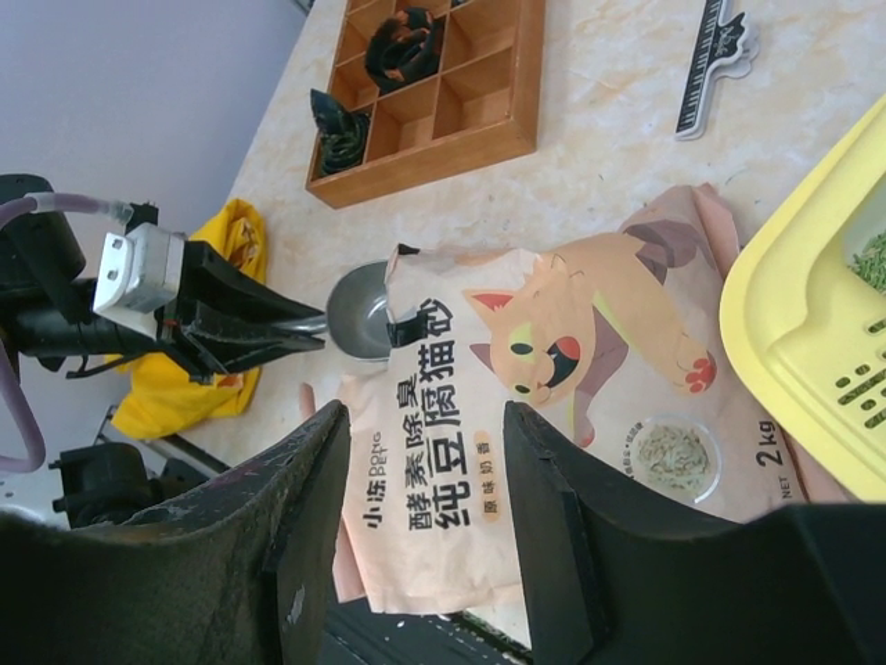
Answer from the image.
What is the lateral distance, with direction, from the gripper tips to the pouch at <554, 345>? Use a full sentence. Answer: The side-to-side move that centers the gripper on the pouch at <554, 345> is 7.2cm right.
Ignoring left-right and up-down, how far ahead of the fingers along the gripper's pointing direction is the pouch at <554, 345>? Use a full sentence. Answer: The forward offset of the pouch at <554, 345> from the gripper's fingertips along the tool axis is 12.8cm.
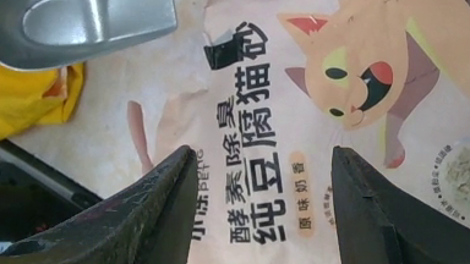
What is the lateral distance, with direction, from the gripper tips to the pouch at <377, 135>? Use a full sentence. Answer: The side-to-side move that centers the gripper on the pouch at <377, 135> is 6.6cm right.
Ignoring left-right and up-down, how far ahead of the fingers along the gripper's pointing direction is the pouch at <377, 135>? Use a full sentence. Answer: The forward offset of the pouch at <377, 135> from the gripper's fingertips along the tool axis is 9.1cm.
